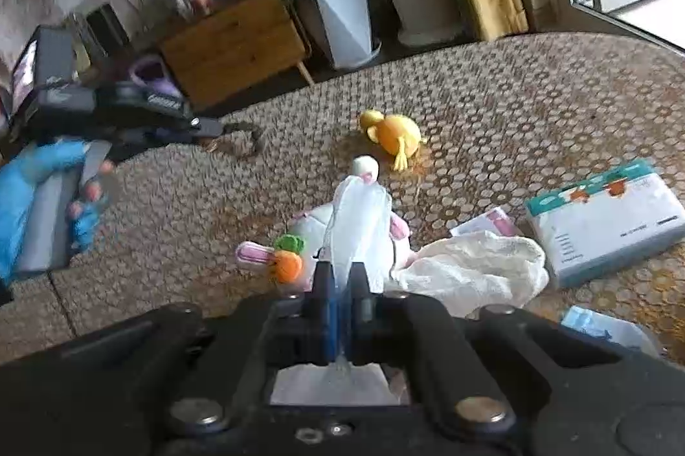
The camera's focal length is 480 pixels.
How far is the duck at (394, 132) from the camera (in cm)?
52.6
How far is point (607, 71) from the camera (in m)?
0.502
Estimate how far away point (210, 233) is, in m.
0.547
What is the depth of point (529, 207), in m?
0.368
